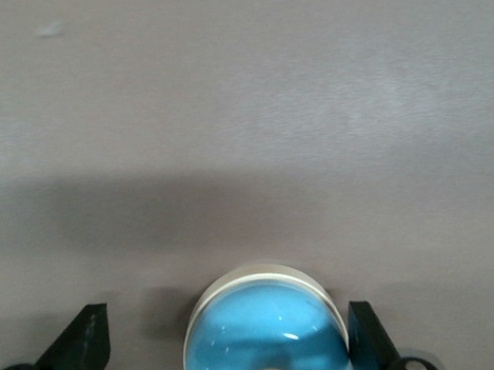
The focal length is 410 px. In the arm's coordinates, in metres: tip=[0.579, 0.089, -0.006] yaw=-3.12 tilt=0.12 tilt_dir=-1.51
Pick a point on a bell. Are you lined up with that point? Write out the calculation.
Bell: at (267, 346)
Going straight down, the gripper lands at: (228, 310)
Gap right in the picture ≈ 0.014 m
Gap up in the picture ≈ 0.003 m
Picture right, in the arm's axes = (cos(yaw), sin(yaw)) = (cos(-3.12), sin(-3.12)) = (-1.000, -0.022)
Picture up, in the arm's axes = (-sin(yaw), cos(yaw)) = (0.022, -1.000)
Move = gap right · picture right + gap up · picture up = 0.014 · (-1.000, -0.022) + 0.003 · (0.022, -1.000) = (-0.014, -0.003) m
Target = tip + move = (0.579, 0.089) + (-0.014, -0.003) = (0.565, 0.086) m
Length of the move = √((-0.014)² + (-0.003)²) = 0.014 m
Lined up (within 0.02 m)? 0.014 < 0.02, so yes
